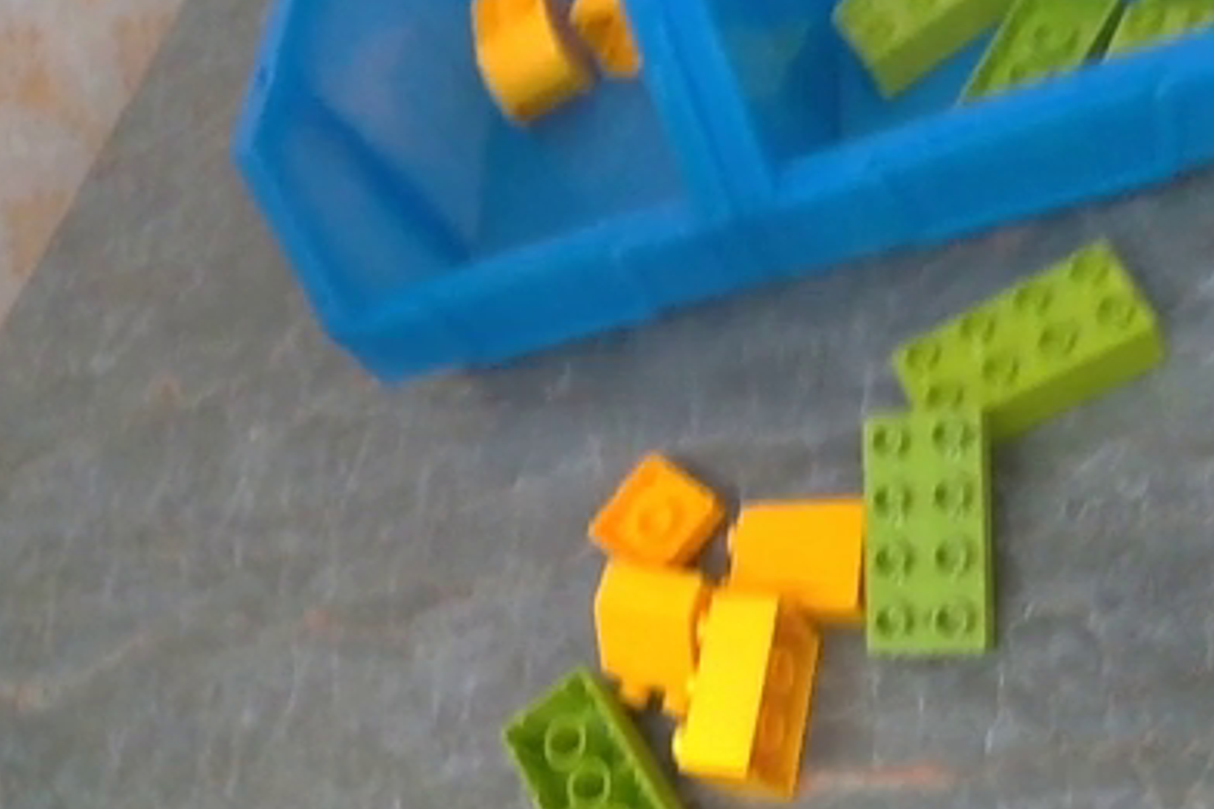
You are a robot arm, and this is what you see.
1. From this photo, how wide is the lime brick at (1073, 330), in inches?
1.4 inches
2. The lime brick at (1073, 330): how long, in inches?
2.3 inches
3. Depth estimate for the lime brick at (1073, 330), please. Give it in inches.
12.5 inches
